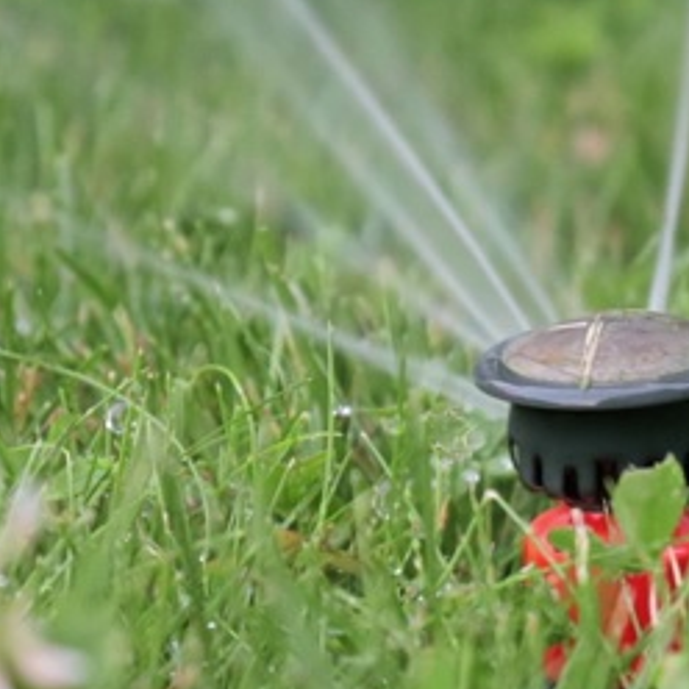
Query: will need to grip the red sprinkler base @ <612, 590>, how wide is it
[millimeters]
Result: 33 millimeters
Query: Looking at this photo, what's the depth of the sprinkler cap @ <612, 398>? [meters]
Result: 0.688 meters
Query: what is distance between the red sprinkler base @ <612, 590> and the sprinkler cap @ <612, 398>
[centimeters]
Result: 4.2 centimeters
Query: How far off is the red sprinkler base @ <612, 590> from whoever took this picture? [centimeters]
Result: 70.6 centimeters
